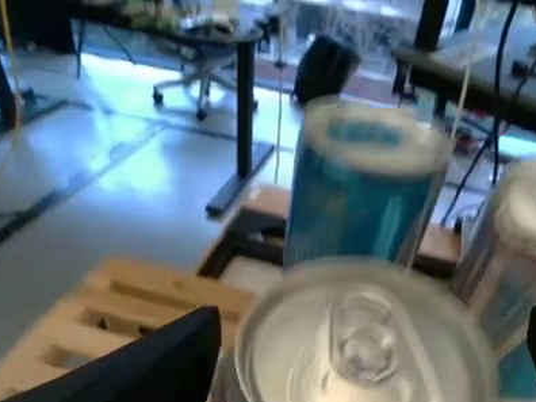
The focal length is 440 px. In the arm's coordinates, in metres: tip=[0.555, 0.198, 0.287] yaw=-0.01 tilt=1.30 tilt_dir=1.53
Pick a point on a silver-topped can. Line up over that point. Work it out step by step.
Silver-topped can: at (360, 362)
Spot straight below the gripper: (370, 324)
Error right in the image ≈ -0.005 m
Error up in the image ≈ -0.020 m
Image right, in the arm's axes = (cos(yaw), sin(yaw)) = (cos(-0.01), sin(-0.01)) = (1.000, -0.010)
Image up, in the arm's axes = (-sin(yaw), cos(yaw)) = (0.010, 1.000)
Move = error right × image right + error up × image up = -0.005 × (1.000, -0.010) + (-0.020) × (0.010, 1.000) = (-0.005, -0.020) m
Goal = tip + move = (0.555, 0.198) + (-0.005, -0.020) = (0.550, 0.178) m
Length of the move = √((-0.005)² + (-0.020)²) = 0.021 m
Lined up before the move (within 0.02 m)? 0.021 ≥ 0.02, so no
